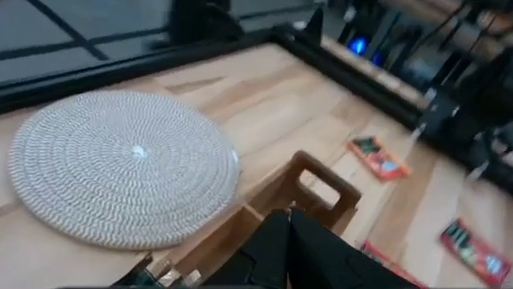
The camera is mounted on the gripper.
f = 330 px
The width across the round white woven disc seen at (124, 167) works out to 19 centimetres.
